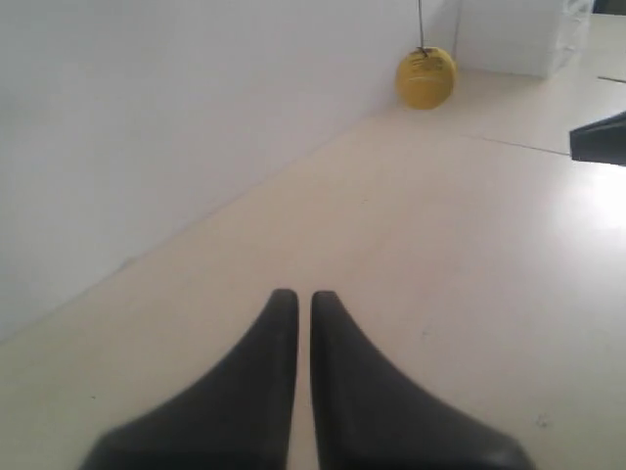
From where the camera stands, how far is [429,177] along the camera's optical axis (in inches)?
28.96

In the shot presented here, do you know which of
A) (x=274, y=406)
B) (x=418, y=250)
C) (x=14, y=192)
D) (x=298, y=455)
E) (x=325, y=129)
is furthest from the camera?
(x=325, y=129)

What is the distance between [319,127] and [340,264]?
1.126 feet

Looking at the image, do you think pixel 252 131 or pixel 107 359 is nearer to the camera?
pixel 107 359

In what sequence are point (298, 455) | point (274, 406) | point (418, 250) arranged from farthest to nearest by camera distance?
point (418, 250) → point (298, 455) → point (274, 406)

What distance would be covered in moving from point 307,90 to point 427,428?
0.763 meters

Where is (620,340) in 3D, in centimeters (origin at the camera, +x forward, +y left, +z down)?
(44.3, -28.2, 11.6)

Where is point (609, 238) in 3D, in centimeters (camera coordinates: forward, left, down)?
(56.9, -34.9, 2.9)

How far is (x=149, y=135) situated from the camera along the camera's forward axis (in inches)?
22.48

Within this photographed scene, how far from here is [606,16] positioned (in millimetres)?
1452

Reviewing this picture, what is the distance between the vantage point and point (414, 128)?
35.40 inches

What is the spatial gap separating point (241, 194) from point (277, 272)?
0.195 metres

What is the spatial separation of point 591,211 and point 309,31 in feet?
1.543

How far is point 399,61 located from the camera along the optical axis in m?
1.002

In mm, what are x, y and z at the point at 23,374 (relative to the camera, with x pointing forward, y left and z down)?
(480, 283, 159)

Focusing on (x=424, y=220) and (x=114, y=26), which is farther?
(x=424, y=220)

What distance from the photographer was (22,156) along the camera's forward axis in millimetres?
466

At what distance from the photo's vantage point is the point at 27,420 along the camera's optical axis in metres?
0.433

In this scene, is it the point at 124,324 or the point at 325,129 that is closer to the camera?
the point at 124,324

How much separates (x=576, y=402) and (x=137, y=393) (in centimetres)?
37.9

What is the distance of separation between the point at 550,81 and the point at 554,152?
35.0 cm

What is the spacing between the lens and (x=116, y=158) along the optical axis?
547mm

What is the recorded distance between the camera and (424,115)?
0.954 meters
